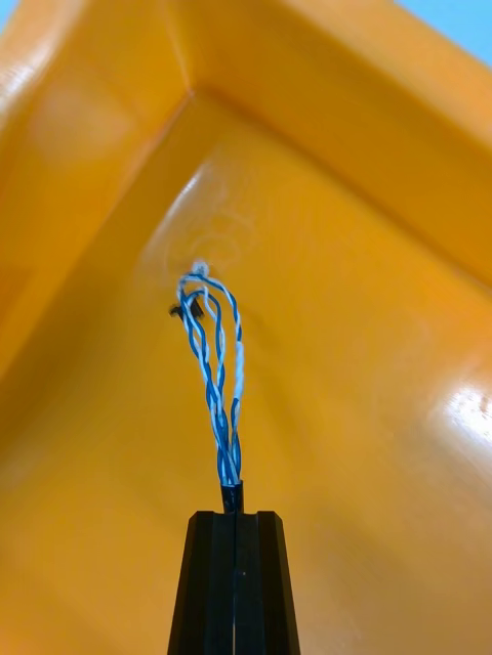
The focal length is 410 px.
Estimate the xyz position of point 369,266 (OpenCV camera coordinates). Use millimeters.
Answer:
(53, -24, 162)

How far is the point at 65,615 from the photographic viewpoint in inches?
7.07

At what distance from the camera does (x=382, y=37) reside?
0.099 m

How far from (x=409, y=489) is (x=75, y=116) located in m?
0.184

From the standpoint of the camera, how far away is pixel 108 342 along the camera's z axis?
0.173 metres

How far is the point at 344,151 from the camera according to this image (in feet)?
0.470

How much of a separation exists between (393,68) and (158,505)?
0.176 m

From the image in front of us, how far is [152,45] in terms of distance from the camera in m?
0.131

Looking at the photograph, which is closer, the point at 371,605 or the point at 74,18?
the point at 74,18

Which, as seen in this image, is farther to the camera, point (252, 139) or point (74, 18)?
point (252, 139)

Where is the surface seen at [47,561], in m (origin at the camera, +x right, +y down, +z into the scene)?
(-0.085, 0.105, 0.179)

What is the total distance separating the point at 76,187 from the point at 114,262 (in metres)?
0.035

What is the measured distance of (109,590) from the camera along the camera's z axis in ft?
0.582

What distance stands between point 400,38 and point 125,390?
0.152m

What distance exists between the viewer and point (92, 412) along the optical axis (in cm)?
17.5

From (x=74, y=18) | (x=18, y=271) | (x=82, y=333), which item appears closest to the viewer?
(x=74, y=18)

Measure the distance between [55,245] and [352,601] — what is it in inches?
7.49

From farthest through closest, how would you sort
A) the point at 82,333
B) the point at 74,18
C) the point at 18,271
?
the point at 82,333
the point at 18,271
the point at 74,18

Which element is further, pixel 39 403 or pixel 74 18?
pixel 39 403

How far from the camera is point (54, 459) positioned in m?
0.177

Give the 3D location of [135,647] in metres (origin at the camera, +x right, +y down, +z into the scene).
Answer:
(-0.045, 0.142, 0.177)

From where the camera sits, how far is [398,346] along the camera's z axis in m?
0.163

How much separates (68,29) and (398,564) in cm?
21.8
